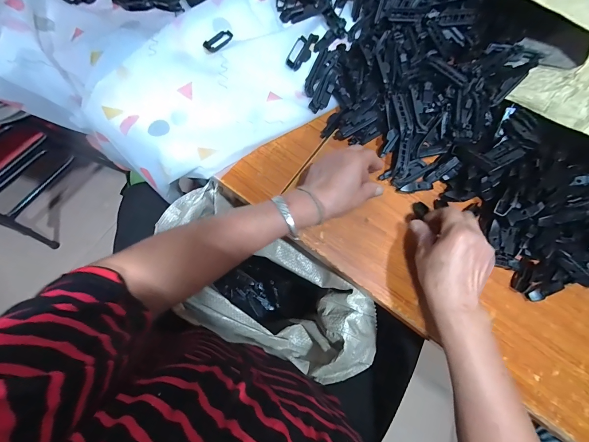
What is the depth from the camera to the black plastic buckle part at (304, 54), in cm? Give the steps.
Edge pixels: (311, 33), (292, 69)
True size across the view ≈ 6.7 cm
Size in pixels = √((311 - 292)² + (69 - 33)²) = 41 px
Focal length ≈ 280 px
Distance from the camera = focal length × true size / size in pixels = 280 × 6.7 / 41 = 45.8 cm
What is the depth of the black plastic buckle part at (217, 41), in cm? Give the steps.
Edge pixels: (205, 49), (231, 32)
True size across the view ≈ 5.0 cm
Size in pixels = √((231 - 205)² + (49 - 32)²) = 31 px
Distance from the camera = focal length × true size / size in pixels = 280 × 5.0 / 31 = 45.2 cm
